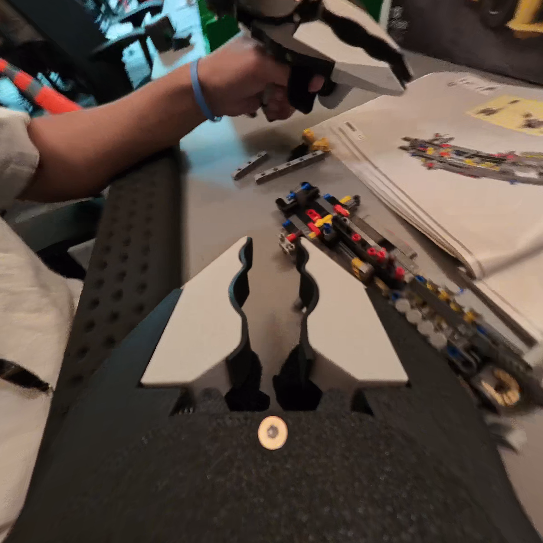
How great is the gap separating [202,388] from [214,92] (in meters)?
0.30

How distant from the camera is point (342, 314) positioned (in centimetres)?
8.3

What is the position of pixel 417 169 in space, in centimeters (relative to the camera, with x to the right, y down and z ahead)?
(14.4, -10.1, 23.5)

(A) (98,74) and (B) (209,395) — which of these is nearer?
(B) (209,395)

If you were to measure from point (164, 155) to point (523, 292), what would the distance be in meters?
0.40

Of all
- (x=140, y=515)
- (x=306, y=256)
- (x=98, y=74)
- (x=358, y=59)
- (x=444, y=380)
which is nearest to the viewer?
(x=140, y=515)

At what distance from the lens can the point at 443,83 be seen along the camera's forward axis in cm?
30.2

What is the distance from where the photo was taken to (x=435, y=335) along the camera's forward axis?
0.14m

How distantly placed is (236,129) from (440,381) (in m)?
0.41

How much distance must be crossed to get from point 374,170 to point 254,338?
0.21 metres

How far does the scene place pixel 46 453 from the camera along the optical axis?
0.17 meters

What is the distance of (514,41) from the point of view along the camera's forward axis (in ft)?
0.85

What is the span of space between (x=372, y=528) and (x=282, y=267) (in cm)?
18.7

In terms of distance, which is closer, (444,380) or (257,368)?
(444,380)

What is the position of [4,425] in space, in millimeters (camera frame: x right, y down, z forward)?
(-196, 112, 187)

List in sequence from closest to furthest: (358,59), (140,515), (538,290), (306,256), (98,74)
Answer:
(140,515)
(306,256)
(538,290)
(358,59)
(98,74)

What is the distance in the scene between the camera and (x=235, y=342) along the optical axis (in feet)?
0.24

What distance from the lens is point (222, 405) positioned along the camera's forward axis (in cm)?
5.9

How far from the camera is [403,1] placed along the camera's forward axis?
33.9 centimetres

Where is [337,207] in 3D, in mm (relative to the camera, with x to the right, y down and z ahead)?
(57, -56, 208)

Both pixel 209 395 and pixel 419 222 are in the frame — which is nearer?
pixel 209 395

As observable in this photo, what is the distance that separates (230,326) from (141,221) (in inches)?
9.46

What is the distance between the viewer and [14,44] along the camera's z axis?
202.4cm
